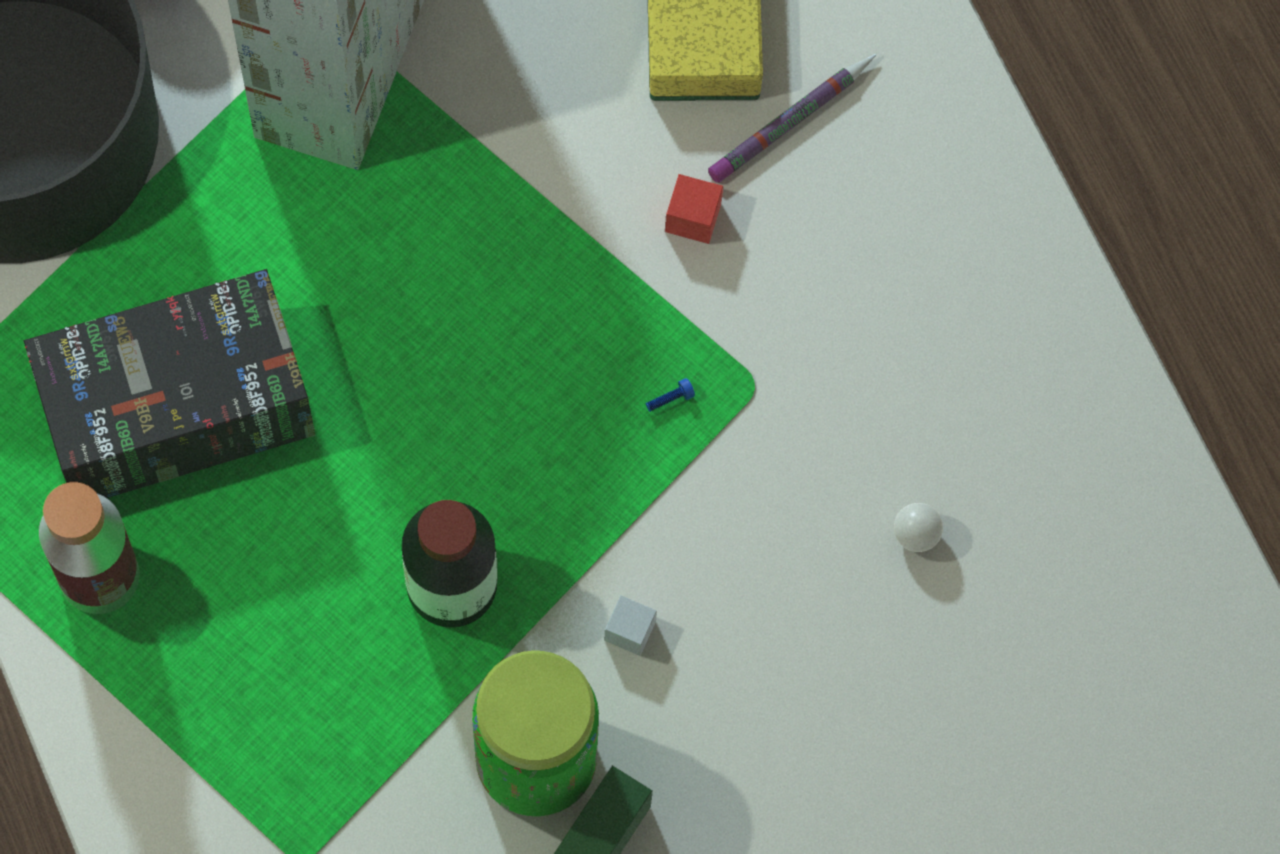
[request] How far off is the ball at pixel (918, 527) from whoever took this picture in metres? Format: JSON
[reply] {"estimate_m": 1.94}
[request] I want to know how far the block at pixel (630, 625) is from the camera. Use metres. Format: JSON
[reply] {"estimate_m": 1.92}
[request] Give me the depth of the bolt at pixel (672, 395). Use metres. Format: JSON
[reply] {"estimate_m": 1.98}
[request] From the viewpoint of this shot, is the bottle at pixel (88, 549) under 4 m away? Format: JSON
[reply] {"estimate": true}
